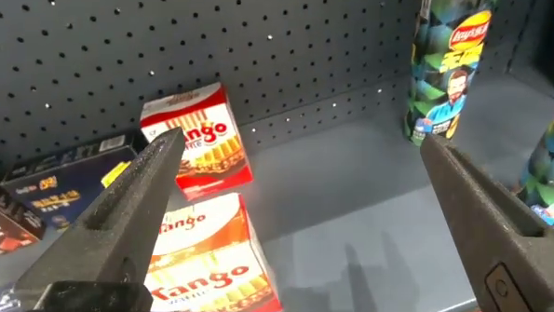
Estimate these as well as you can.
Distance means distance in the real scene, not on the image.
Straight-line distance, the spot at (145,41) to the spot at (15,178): 224 millimeters.
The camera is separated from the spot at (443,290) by 291 millimeters.
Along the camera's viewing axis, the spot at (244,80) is 400 millimeters out.
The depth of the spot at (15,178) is 359 millimeters.
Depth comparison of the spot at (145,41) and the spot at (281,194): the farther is the spot at (281,194).
